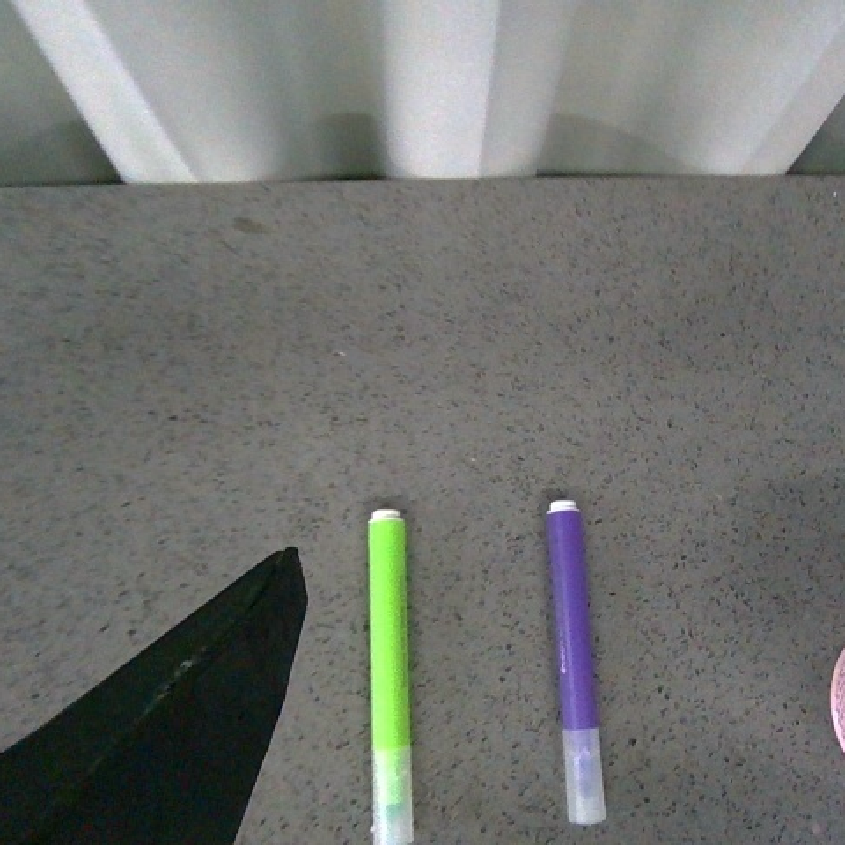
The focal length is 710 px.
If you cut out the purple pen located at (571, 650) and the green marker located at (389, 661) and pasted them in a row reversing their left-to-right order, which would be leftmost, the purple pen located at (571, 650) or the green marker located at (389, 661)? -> the purple pen
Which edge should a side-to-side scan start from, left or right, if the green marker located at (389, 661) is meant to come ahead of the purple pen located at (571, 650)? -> left
